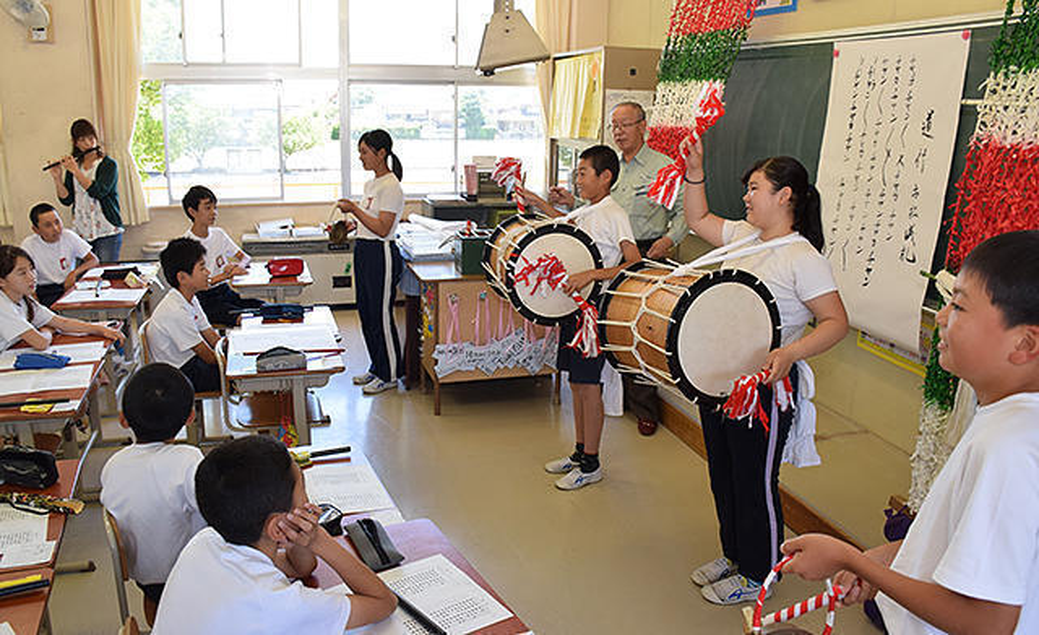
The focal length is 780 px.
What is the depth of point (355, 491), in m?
2.273
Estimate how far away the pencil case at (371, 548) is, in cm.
193.4
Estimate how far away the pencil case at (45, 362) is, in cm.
324.6
